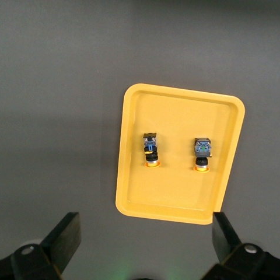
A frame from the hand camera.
Across, is the yellow tray at <178, 111> bigger than 60 cm? (yes/no)
Answer: no
In this picture, how far from the camera is the yellow tray at <178, 111>? No need to be exact. Use a full sentence.
Answer: The photo places the yellow tray at <178, 111> at a depth of 52 cm.
